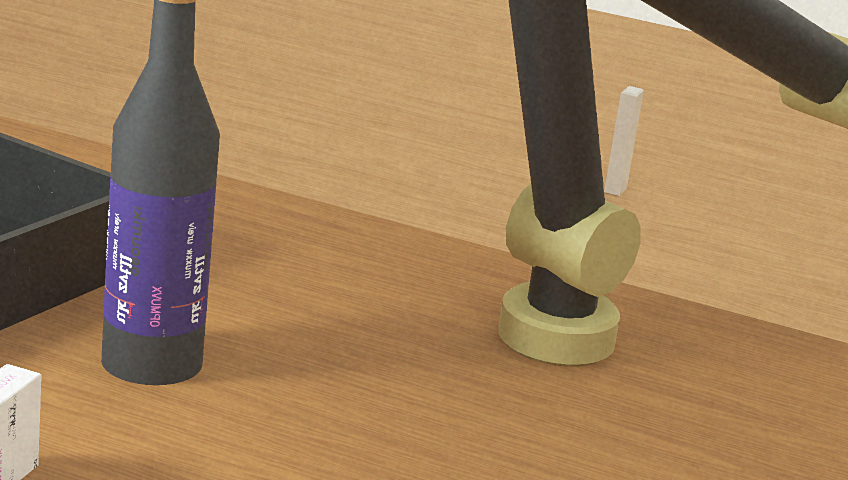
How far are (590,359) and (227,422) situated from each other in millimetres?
313

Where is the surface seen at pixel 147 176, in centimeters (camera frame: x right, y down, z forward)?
(-19.4, -4.4, 120.8)

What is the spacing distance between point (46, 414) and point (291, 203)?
0.47 m

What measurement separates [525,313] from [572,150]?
0.15 metres

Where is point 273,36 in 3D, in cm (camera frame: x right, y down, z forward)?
(-44.1, -59.6, 505.1)

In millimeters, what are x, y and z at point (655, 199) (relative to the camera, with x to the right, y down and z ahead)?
(559, -98, 4163)

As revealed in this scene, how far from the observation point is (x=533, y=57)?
1257 mm

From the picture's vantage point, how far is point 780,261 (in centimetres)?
388.8

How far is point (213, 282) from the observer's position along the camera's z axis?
1449mm

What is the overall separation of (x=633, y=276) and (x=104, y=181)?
2380 mm

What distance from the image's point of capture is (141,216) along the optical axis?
4.003ft

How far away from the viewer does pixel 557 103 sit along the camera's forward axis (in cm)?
127.6

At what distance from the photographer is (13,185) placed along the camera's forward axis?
150.2 cm

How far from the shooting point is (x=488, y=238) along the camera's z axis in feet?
12.50

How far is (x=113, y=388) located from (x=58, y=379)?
4.1 centimetres

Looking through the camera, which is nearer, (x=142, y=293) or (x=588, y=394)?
(x=142, y=293)

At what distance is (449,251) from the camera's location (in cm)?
157.0

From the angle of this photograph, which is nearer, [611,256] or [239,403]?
[239,403]

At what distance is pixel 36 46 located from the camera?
4699 millimetres

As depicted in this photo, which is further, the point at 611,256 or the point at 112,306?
the point at 611,256
